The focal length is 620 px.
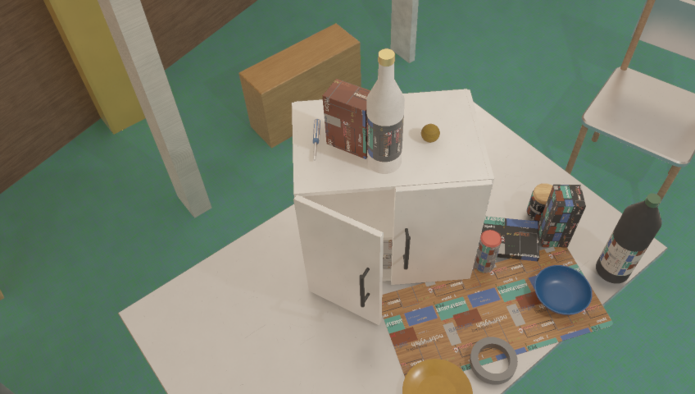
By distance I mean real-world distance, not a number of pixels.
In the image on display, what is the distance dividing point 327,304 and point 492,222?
1.700 ft

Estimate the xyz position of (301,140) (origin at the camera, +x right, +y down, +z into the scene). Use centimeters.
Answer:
(-10.7, -13.0, 143.8)

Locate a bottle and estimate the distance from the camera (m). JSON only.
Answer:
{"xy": [385, 118], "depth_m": 1.233}

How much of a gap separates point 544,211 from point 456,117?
0.421 m

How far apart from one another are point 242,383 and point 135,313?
356mm

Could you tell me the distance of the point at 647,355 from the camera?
2412 millimetres

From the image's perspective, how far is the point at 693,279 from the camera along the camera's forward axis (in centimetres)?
260.5

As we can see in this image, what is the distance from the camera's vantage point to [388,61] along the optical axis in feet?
3.765

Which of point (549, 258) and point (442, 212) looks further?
point (549, 258)

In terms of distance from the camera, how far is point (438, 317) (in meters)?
1.596

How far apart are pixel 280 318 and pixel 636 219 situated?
900mm

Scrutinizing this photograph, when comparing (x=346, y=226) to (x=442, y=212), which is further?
(x=442, y=212)

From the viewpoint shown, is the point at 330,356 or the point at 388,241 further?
the point at 388,241

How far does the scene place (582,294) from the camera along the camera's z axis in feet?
5.264

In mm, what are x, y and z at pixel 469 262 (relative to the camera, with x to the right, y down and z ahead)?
(311, 166, 1591)

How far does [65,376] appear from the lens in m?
2.440

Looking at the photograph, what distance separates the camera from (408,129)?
1.448 m

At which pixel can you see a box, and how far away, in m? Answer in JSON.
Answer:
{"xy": [561, 215], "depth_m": 1.596}

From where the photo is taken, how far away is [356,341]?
156.7 cm
